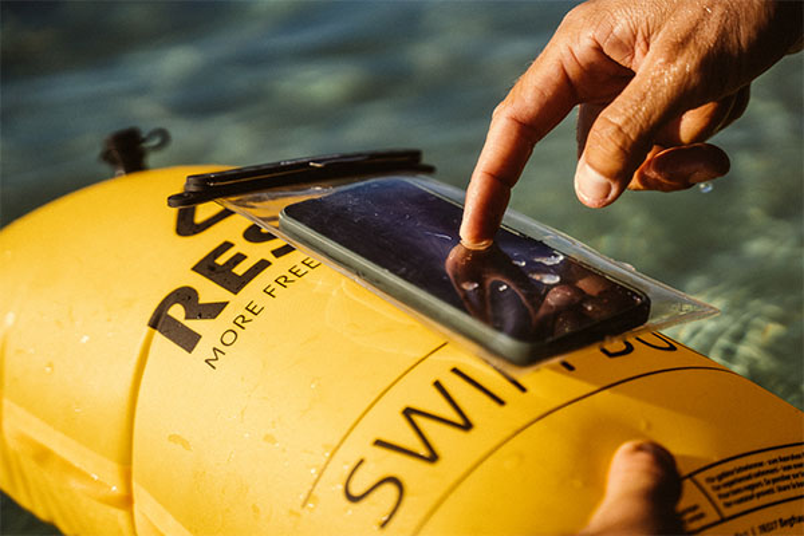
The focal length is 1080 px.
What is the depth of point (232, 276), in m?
0.399
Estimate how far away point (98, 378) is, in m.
0.403
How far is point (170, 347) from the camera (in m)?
0.389
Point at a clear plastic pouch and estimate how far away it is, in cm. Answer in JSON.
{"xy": [432, 259], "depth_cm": 36.8}
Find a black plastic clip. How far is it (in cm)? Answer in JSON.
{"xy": [296, 173], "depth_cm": 43.5}
